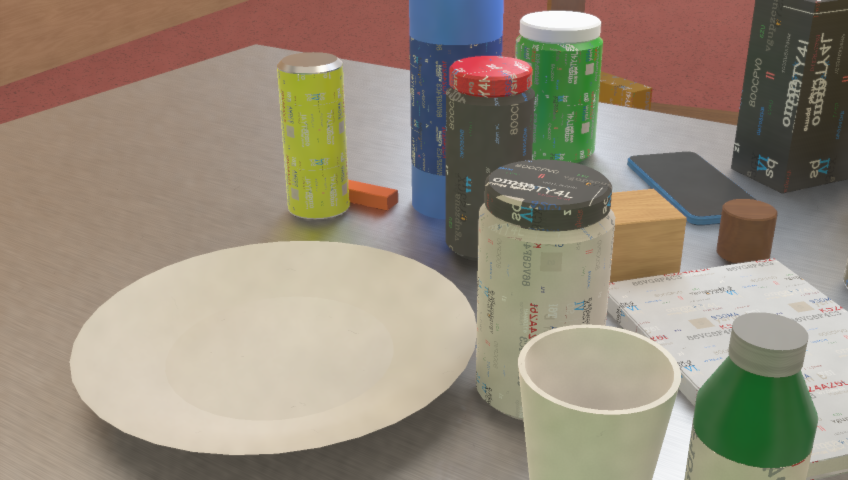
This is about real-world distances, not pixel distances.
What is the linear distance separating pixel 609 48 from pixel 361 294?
133.97 inches

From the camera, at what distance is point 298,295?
0.666 meters

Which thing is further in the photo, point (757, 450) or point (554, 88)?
point (554, 88)

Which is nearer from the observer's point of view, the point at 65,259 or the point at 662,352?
the point at 662,352

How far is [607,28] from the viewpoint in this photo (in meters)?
4.177

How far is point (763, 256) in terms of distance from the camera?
709 mm

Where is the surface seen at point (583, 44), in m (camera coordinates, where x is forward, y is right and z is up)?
(0.854, 0.146, 0.180)

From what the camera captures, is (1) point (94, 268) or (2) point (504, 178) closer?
(2) point (504, 178)

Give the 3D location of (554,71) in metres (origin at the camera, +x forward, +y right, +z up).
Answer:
(0.857, 0.120, 0.155)

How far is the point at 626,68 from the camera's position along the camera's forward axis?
11.749 feet

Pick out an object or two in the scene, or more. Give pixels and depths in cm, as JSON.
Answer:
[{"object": "bottle", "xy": [755, 406], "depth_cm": 38.2}, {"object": "jar", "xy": [538, 264], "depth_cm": 48.7}]

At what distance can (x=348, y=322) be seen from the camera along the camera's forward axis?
63.2cm

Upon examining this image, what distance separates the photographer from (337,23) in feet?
14.138

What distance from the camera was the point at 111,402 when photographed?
52.7 cm

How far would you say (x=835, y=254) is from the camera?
727 millimetres

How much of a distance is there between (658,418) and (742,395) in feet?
0.124

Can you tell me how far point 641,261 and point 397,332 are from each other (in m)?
0.188

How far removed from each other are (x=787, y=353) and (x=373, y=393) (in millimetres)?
256
